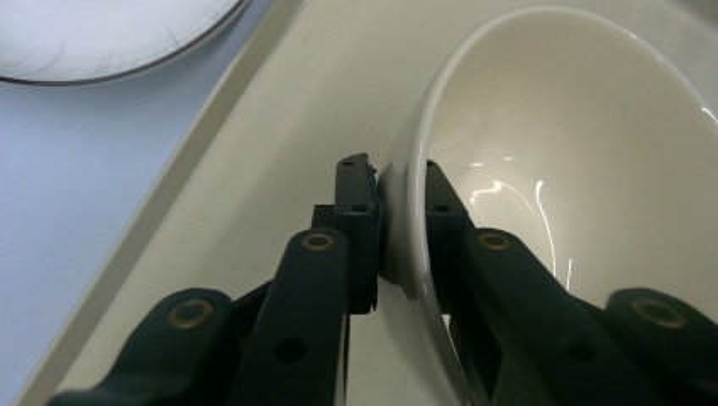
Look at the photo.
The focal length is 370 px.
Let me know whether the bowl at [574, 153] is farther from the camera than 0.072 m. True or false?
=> True.
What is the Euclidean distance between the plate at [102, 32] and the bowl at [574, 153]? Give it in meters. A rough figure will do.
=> 0.21 m.
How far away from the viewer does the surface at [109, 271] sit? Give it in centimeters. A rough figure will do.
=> 15 cm.
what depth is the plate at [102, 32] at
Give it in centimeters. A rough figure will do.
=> 16 cm.
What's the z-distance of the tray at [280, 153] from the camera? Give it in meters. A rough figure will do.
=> 0.17 m.
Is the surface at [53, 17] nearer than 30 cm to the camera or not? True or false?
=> True.
